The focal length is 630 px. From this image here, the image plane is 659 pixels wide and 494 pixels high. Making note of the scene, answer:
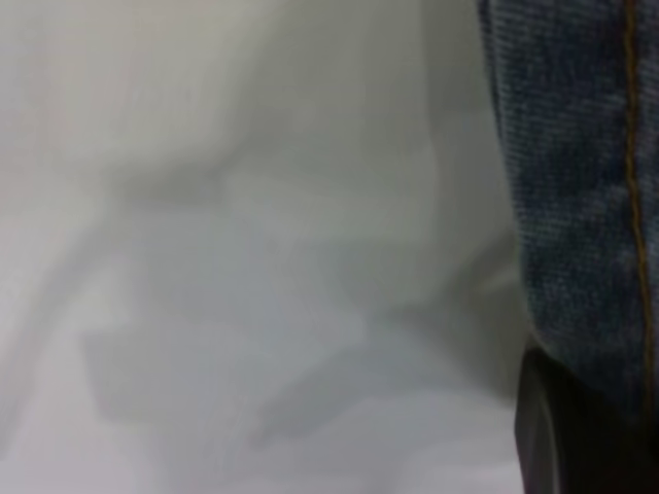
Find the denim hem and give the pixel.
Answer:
(577, 186)

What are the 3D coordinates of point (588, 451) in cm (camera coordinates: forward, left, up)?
(9.0, -3.6, -2.8)

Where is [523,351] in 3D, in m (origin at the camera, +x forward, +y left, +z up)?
(0.128, -0.038, -0.020)

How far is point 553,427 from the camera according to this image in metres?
0.097

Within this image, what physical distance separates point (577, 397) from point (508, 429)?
0.035 metres

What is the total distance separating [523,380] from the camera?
0.124 metres

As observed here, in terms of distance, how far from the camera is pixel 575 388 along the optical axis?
0.356ft

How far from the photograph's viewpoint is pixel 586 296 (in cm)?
11.6

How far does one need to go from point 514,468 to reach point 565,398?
4.3 cm

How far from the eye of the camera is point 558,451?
9.0 cm

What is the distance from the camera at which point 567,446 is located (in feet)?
0.299

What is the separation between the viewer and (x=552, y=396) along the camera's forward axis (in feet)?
0.347

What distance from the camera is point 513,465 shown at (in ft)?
0.460
